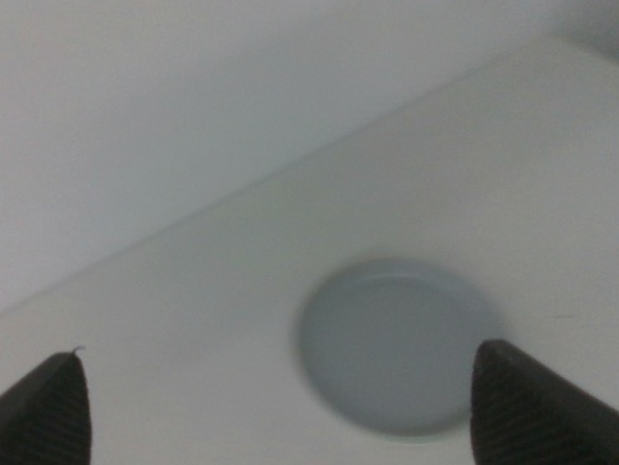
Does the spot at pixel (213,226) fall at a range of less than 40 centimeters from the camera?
No
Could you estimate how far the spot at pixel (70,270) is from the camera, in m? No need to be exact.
0.69
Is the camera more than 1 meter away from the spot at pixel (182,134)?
No
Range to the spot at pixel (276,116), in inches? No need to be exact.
28
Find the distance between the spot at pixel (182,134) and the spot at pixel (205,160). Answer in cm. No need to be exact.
5
